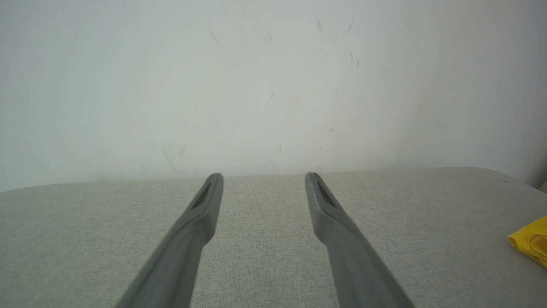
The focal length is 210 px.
Question: What's the camera's distance to the spot at pixel (391, 159)?
Answer: Approximately 59.3 centimeters.

Question: What's the depth of the pale wall @ (274, 85) in this frame?
Answer: Approximately 44.8 centimeters.

Question: Quick check: how far is the spot at pixel (313, 291) from the spot at pixel (397, 52)?
Answer: Approximately 49.6 centimeters.

Question: In this image, which is closer: the spot at pixel (397, 52) or the spot at pixel (275, 231)?
Answer: The spot at pixel (275, 231).

Question: How much distance separates the camera from the spot at pixel (257, 74)?
Answer: Approximately 43.2 centimeters.

